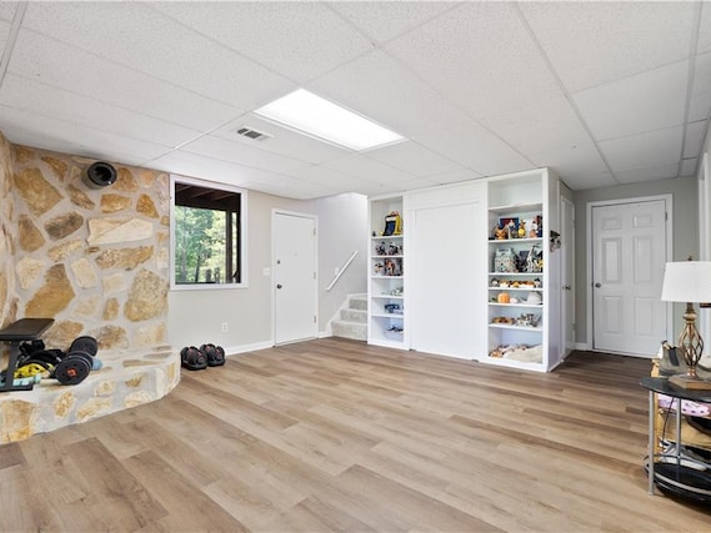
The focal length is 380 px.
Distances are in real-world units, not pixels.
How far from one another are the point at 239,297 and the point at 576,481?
4.37m

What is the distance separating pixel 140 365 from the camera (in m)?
3.47

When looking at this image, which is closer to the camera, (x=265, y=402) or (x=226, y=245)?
(x=265, y=402)

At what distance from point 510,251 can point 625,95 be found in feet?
8.28

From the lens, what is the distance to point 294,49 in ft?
6.41

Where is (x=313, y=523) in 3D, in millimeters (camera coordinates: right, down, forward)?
(-194, 1180, 1729)

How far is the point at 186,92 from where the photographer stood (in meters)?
2.45

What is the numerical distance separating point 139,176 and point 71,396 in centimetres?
251

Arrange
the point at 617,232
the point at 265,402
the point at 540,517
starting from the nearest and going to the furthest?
1. the point at 540,517
2. the point at 265,402
3. the point at 617,232

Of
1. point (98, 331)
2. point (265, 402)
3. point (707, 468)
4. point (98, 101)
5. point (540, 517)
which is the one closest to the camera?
point (540, 517)

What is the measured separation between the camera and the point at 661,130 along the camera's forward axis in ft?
10.1

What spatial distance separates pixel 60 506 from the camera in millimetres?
1877

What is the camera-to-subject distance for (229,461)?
7.53 feet

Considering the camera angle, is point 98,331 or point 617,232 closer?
point 98,331

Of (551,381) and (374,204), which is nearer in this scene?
(551,381)

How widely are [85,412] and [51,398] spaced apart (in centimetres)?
26

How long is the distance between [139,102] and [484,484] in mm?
3207

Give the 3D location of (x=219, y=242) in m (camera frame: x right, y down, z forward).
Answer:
(-1.86, -0.32, 5.19)

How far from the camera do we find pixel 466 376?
4.09m

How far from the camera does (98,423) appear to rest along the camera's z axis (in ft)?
9.37

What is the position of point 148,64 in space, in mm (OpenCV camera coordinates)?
(-1150, -1124, 2106)

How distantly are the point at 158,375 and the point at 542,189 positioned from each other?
14.6ft

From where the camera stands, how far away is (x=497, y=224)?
195 inches
